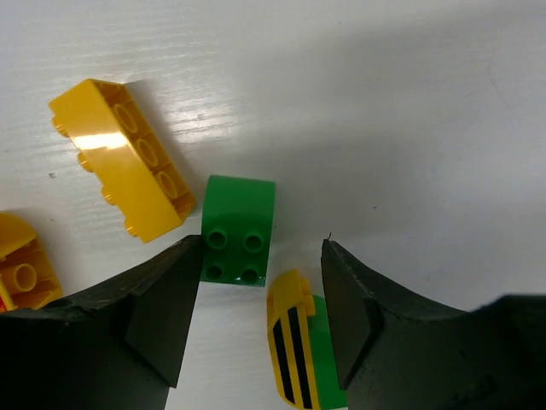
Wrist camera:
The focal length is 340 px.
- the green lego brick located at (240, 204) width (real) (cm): 2.9
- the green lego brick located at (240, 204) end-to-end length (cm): 4.7
